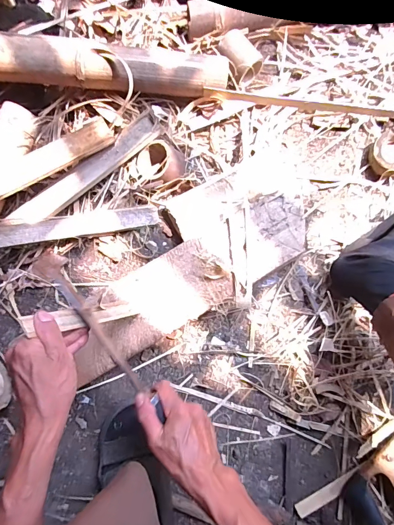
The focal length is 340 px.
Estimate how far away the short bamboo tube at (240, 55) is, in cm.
69.3
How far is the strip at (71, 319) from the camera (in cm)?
45.1
